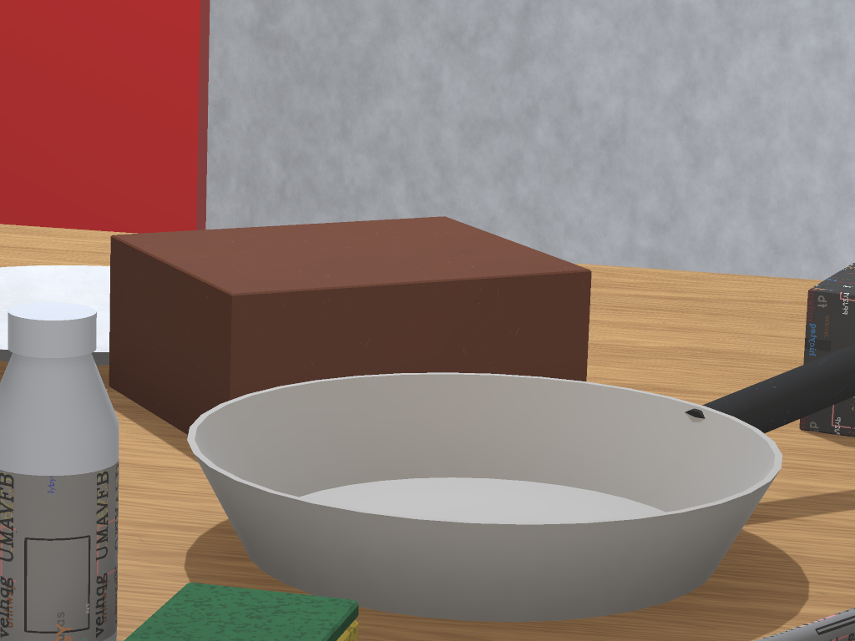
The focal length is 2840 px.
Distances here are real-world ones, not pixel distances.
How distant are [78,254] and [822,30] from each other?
2.844 metres

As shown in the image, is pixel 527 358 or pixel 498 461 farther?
pixel 527 358

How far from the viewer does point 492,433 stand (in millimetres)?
1253

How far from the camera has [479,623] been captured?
1.061 metres

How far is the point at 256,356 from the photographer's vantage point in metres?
1.271

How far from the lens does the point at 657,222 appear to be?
472.3 cm

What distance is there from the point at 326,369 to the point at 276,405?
0.244 ft

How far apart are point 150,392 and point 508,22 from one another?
361.3 cm

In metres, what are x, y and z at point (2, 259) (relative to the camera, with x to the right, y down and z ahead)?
(-0.257, -0.037, 1.715)

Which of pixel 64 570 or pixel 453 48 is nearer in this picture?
pixel 64 570

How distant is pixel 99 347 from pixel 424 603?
0.455 metres

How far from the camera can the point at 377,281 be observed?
1297 millimetres

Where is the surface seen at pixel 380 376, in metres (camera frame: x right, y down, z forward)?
(-0.021, 0.025, 1.252)

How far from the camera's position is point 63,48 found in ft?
9.681

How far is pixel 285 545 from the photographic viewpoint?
1.078 metres

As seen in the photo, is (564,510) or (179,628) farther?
(564,510)

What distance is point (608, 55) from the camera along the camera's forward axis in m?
4.757
